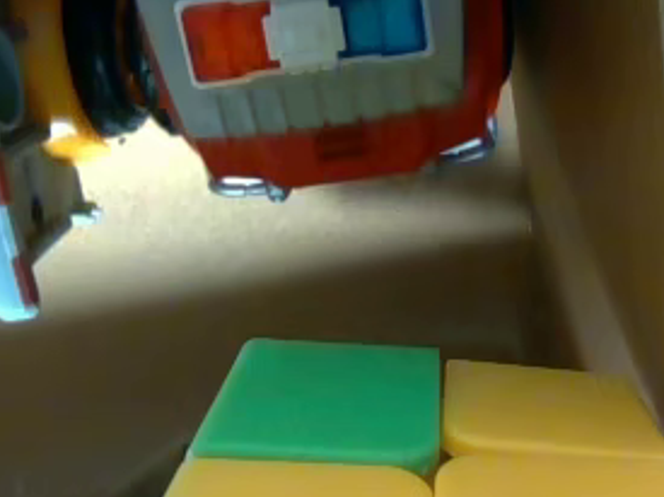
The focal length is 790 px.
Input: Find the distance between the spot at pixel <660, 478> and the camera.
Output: 7.4 centimeters
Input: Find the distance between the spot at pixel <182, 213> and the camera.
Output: 17.3 centimeters
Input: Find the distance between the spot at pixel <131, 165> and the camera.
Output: 17.0 centimeters
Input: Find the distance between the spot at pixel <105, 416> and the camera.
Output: 19.0 centimeters
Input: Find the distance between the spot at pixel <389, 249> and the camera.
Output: 17.5 centimeters
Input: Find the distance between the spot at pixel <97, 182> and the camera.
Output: 17.2 centimeters
